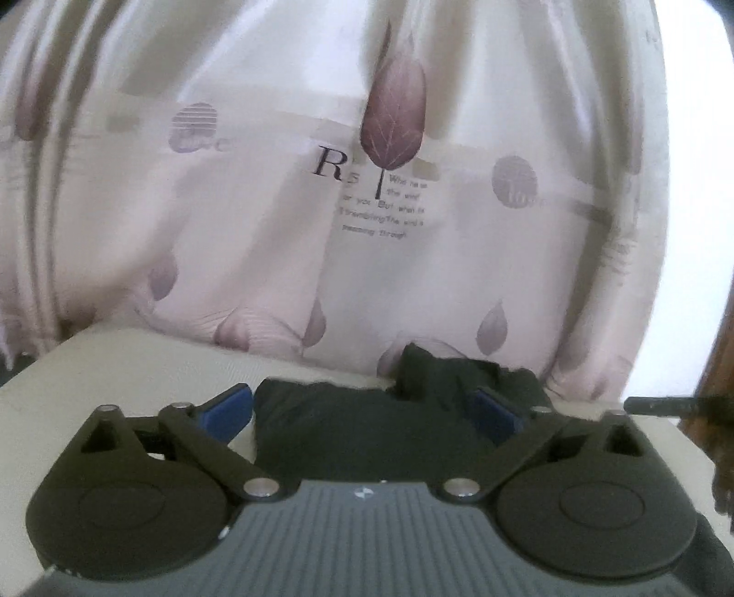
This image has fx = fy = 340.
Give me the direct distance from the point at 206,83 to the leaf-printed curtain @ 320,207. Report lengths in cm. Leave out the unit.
25.2
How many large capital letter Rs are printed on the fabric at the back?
Just one.
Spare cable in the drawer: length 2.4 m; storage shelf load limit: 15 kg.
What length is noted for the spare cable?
The spare cable is noted as 2.4 m long.
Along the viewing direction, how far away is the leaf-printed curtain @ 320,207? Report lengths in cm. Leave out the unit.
43.3
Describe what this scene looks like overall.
A pale surface with dark cloth lying on it stands in front of a light hanging fabric printed with leaves and text. The dark jaws of a gripper fill the lower part of the view, with a grey ribbed part between them. Another dark object pokes in from the right edge.
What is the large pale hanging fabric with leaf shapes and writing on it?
It is a printed curtain.
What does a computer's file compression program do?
It makes files take up less storage space.
